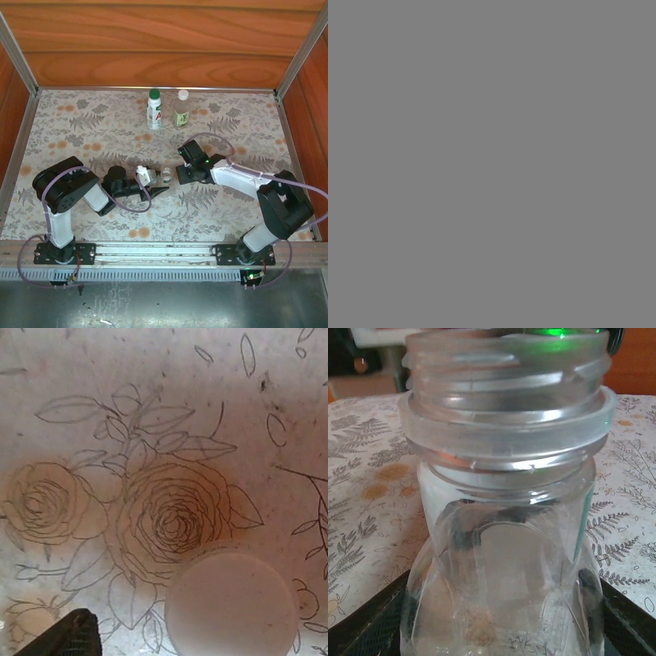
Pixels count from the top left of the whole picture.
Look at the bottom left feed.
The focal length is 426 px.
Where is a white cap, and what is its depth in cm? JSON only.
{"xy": [231, 640], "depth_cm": 12.2}
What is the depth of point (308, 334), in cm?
13.0
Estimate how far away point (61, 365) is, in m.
0.133
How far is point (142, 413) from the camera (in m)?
0.133
